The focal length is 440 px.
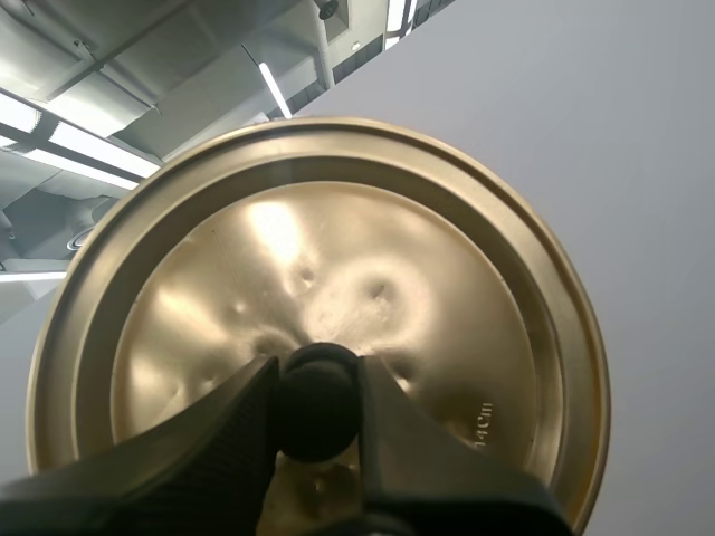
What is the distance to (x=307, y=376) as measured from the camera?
0.369 feet

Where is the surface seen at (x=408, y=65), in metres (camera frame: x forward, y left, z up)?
(0.316, -0.031, 0.148)

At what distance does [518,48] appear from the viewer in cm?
31.4

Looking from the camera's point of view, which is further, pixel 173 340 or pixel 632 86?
pixel 632 86

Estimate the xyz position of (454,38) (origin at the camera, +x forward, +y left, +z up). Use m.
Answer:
(0.316, -0.065, 0.168)

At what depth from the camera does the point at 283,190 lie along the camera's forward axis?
14.2cm

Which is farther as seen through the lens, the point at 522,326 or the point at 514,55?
the point at 514,55

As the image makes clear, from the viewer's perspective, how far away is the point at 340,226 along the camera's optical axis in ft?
0.461

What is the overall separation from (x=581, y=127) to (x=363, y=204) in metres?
0.235

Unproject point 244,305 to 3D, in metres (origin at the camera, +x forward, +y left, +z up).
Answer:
(0.137, 0.038, -0.012)

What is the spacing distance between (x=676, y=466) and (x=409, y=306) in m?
0.311

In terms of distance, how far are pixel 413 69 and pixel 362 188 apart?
0.700ft

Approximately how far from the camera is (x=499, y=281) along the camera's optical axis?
0.140m

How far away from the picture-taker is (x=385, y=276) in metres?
0.138

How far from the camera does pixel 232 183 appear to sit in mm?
137

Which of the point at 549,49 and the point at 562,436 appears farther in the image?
the point at 549,49

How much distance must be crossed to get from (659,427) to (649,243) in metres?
0.134

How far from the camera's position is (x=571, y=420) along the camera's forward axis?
0.431 ft

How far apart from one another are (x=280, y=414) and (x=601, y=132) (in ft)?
0.973

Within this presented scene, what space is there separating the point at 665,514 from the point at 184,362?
1.208 feet

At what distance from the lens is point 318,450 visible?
11.3 centimetres
